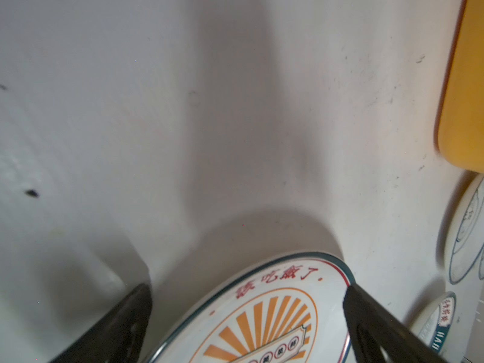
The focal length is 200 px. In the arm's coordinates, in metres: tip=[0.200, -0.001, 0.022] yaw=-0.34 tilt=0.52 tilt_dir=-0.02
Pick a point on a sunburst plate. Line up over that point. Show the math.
Sunburst plate: pixel (270, 314)
Spot straight below the gripper: (231, 275)
Offset right in the picture ≈ 0.024 m
Offset up in the picture ≈ -0.035 m
Picture right, in the arm's axes = (cos(yaw), sin(yaw)) = (cos(-0.34), sin(-0.34)) = (0.943, -0.333)
Picture up, in the arm's axes = (-sin(yaw), cos(yaw)) = (0.333, 0.943)
Move = offset right × picture right + offset up × picture up = 0.024 × (0.943, -0.333) + (-0.035) × (0.333, 0.943) = (0.011, -0.041) m
Target = tip + move = (0.200, -0.001) + (0.011, -0.041) = (0.211, -0.042) m
Length of the move = √(0.011² + (-0.041)²) = 0.042 m
Lined up before the move (within 0.02 m)? 0.042 ≥ 0.02, so no
